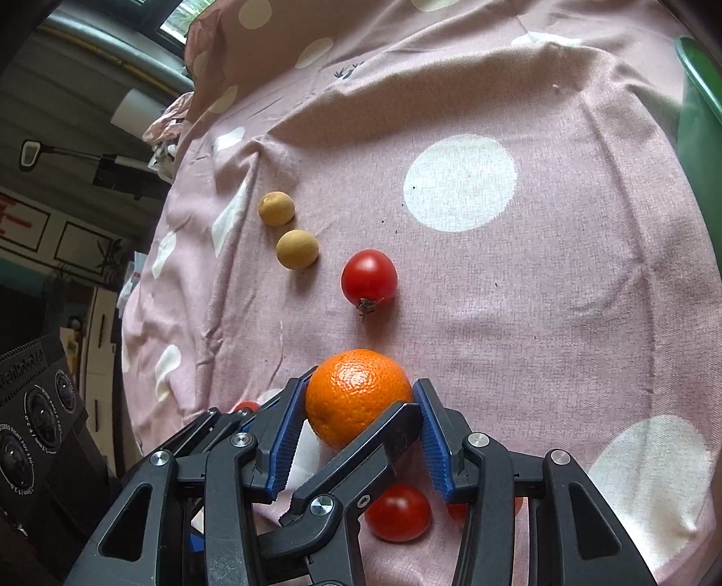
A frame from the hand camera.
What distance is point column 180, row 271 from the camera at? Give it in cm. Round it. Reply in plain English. That's 27 centimeters.
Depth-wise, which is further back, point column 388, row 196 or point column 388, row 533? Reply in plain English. Farther: point column 388, row 196
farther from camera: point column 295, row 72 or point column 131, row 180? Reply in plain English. Point column 131, row 180 is further away.
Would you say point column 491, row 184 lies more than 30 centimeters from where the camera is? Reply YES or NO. NO.
